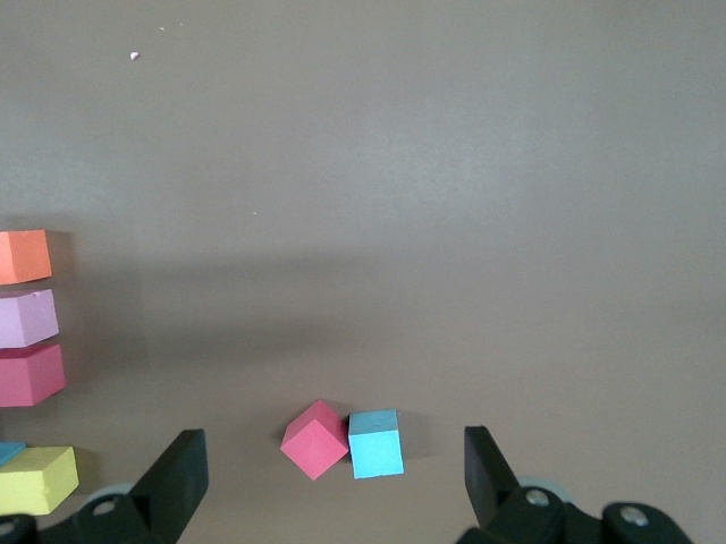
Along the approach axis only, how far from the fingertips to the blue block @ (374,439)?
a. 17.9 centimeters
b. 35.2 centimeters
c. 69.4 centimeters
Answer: b.
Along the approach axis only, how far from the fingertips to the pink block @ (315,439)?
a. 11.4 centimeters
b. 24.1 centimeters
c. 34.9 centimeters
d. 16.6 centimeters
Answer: c.
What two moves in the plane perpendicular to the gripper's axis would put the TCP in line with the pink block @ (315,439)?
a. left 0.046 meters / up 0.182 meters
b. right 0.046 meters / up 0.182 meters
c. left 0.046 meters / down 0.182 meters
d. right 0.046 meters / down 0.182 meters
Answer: c.
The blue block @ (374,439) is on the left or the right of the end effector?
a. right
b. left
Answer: a.
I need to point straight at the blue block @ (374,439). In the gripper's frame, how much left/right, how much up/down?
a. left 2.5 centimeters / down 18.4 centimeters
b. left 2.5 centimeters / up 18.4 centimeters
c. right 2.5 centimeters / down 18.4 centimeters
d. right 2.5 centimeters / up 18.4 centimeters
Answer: c.
